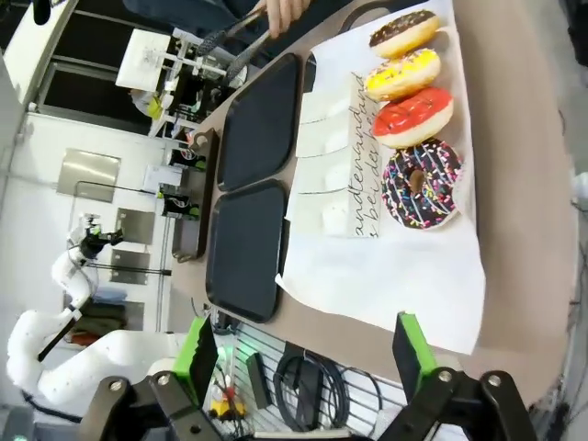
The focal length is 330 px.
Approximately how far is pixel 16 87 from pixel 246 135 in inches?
133.51

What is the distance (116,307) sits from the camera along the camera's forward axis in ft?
9.811

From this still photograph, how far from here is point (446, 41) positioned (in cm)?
30.0

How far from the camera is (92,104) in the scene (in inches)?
118.15

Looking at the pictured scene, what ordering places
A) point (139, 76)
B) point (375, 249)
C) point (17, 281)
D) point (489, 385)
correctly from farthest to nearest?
point (17, 281) > point (139, 76) > point (375, 249) > point (489, 385)

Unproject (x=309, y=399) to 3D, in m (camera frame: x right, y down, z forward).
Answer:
(0.043, 0.358, 0.654)

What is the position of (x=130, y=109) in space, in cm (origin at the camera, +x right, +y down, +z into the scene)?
(-172.3, -131.3, 319.6)

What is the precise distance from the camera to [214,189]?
0.874 meters

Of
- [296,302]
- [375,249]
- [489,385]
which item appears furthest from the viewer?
[296,302]

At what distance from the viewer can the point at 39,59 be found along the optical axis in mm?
2447

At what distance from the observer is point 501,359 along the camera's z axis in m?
0.248

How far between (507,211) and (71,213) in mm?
3584

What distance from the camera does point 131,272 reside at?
10.115ft

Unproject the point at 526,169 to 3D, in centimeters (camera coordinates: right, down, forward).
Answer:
(21.7, -5.6, 24.9)

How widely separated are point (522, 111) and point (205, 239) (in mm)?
771

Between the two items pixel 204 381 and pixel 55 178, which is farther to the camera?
pixel 55 178

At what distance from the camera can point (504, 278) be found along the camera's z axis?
259mm

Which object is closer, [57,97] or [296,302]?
[296,302]

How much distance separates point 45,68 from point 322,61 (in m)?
3.792

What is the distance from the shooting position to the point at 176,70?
2.212 m

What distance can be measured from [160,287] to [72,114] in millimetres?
2091

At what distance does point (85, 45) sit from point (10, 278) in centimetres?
268.4

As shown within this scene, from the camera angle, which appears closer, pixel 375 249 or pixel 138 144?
pixel 375 249
